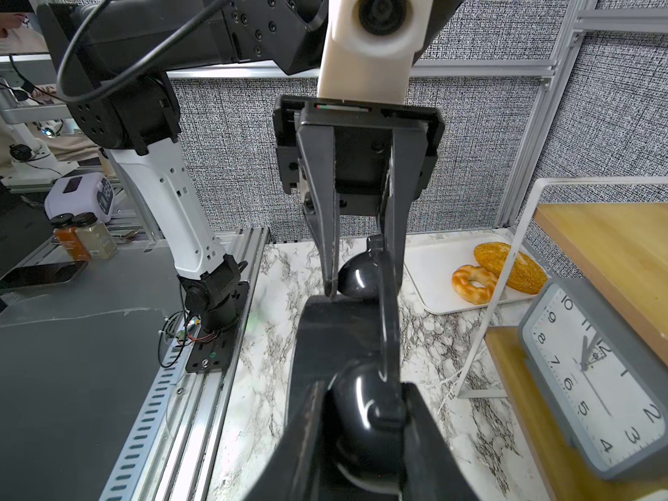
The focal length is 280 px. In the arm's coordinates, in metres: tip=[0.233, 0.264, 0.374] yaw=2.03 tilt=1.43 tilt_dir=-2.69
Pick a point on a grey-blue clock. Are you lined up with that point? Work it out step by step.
Grey-blue clock: pixel (595, 373)
Where the gripper would land if lowered vertically: (363, 402)
Offset right in the picture ≈ 0.216 m
Offset up in the picture ≈ 0.098 m
Picture right, in the arm's axes = (cos(yaw), sin(yaw)) = (cos(2.03), sin(2.03)) = (-0.443, 0.896)
Picture up, in the arm's axes = (-sin(yaw), cos(yaw)) = (-0.896, -0.443)
Move = offset right · picture right + offset up · picture up = 0.216 · (-0.443, 0.896) + 0.098 · (-0.896, -0.443) = (-0.183, 0.150) m
Target = tip + move = (0.233, 0.264) + (-0.183, 0.150) = (0.050, 0.414) m
Length of the move = √((-0.183)² + 0.150²) = 0.237 m
Lined up (within 0.02 m)? 0.237 ≥ 0.02, so no
